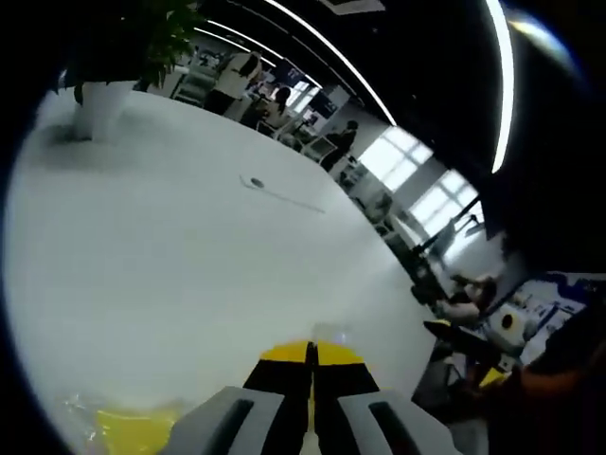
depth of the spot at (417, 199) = 4.23 m
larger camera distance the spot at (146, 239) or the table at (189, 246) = the table at (189, 246)
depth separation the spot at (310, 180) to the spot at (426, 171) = 3.26 m
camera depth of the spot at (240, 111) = 2.28 m
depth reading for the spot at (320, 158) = 3.09 m
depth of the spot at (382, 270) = 0.65 m
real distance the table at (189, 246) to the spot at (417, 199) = 4.93 m
